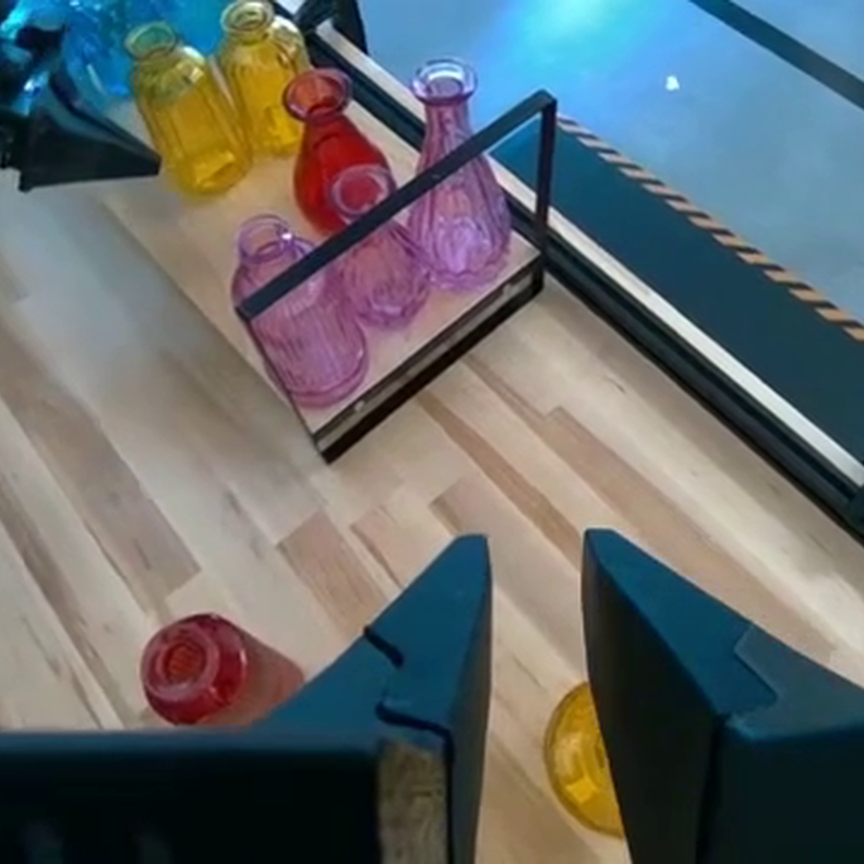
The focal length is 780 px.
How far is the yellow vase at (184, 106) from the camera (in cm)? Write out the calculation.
Real size ≈ 5.7 cm
Edge pixels: (144, 124), (222, 91)
Apparent size = √((222 − 144)² + (124 − 91)²) = 85 px
Distance from the camera = focal length × real size / apparent size = 780 × 5.7 / 85 = 52.3 cm
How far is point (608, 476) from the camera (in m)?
0.51
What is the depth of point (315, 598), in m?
0.49
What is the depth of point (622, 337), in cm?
55.2
